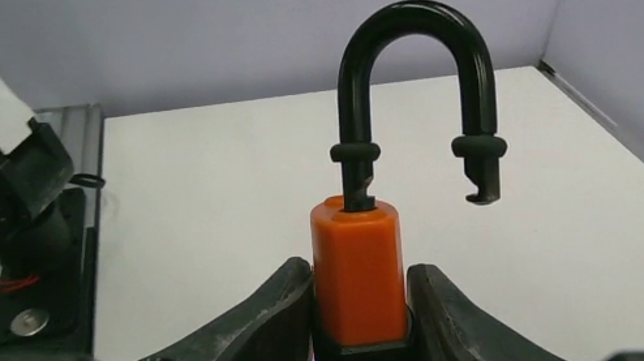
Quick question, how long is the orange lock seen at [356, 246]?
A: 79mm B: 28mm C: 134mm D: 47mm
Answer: B
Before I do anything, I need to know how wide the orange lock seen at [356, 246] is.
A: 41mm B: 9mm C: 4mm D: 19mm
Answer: D
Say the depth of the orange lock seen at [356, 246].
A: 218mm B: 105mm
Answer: B
